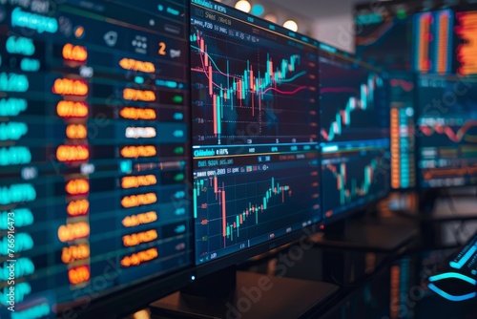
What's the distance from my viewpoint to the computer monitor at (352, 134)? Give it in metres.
1.69
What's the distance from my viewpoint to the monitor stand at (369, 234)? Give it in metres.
1.74
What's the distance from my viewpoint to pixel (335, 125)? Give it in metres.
1.59
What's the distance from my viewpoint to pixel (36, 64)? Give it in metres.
1.01
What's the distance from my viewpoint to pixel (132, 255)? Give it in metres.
1.10
